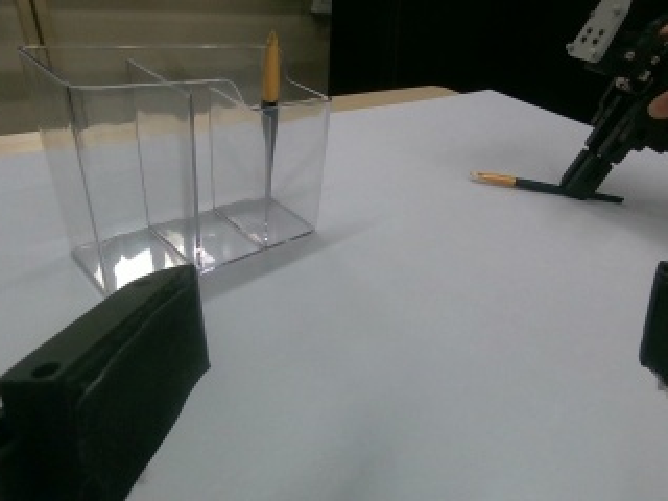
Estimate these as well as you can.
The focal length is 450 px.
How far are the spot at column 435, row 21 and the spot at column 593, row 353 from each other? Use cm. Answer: Roughly 145.6 centimetres in a straight line.
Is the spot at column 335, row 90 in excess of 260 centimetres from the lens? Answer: No.
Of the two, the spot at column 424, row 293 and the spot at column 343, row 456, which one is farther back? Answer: The spot at column 424, row 293, I'd say.
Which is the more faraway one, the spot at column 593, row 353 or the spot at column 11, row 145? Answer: the spot at column 11, row 145
